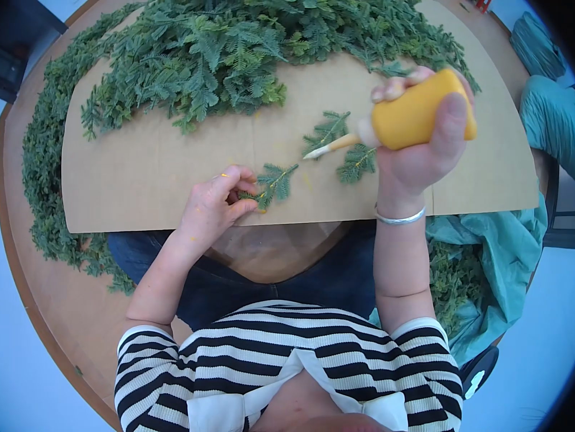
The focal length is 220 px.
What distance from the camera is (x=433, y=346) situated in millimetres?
180

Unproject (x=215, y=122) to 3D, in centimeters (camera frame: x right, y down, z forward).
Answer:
(-10.3, -13.9, 29.3)

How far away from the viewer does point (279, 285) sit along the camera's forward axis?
448mm

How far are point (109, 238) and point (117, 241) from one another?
0.036m

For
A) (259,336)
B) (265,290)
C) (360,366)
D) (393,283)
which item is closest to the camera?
(360,366)

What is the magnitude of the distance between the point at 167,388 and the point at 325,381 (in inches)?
6.17

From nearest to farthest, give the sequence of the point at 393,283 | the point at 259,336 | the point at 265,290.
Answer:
the point at 259,336, the point at 393,283, the point at 265,290

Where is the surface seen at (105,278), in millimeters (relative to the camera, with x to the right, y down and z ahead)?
(-589, 203, 516)

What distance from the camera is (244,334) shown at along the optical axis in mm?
233

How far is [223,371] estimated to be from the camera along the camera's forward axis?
180 mm

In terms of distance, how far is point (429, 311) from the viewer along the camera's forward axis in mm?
234

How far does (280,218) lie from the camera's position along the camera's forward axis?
304 mm

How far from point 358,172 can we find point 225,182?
16.8 cm

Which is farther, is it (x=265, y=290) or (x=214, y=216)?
(x=265, y=290)

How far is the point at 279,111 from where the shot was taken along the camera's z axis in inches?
11.35

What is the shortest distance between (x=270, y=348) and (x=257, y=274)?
0.327 m

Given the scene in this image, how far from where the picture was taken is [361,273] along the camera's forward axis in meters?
0.436

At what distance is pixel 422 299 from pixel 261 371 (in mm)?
224

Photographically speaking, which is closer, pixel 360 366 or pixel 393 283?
pixel 360 366

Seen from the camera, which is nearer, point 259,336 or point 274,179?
point 259,336

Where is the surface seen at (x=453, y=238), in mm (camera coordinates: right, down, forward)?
(486, 61, 504)

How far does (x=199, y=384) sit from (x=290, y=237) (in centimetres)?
42.3

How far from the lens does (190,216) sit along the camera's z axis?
0.235 metres
